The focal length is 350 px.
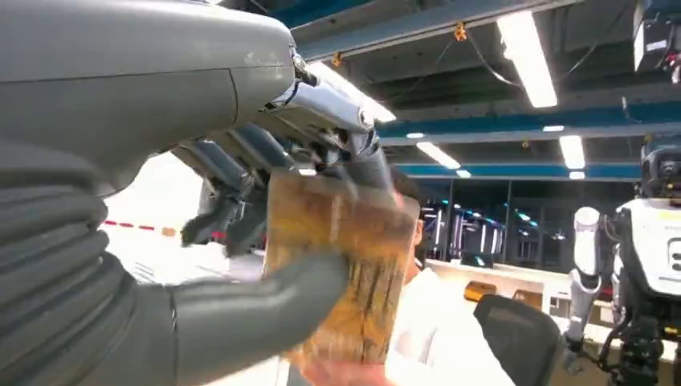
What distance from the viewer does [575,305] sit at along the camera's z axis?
57.17 inches

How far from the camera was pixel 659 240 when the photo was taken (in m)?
1.261

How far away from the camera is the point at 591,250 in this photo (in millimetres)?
1432

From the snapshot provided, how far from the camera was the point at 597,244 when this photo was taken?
1.430 meters

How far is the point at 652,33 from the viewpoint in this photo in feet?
4.625
